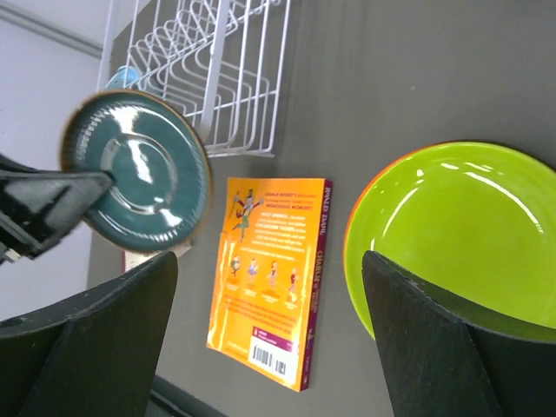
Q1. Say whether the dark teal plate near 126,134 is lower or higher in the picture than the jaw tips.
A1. The dark teal plate near 126,134 is higher in the picture.

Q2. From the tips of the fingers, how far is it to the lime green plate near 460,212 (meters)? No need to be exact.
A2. My estimate: 0.15 m.

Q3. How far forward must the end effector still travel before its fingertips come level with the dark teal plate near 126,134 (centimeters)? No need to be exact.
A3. Something like 15 cm.

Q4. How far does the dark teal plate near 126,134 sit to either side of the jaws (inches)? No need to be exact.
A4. Roughly 5 in left for the dark teal plate near 126,134.

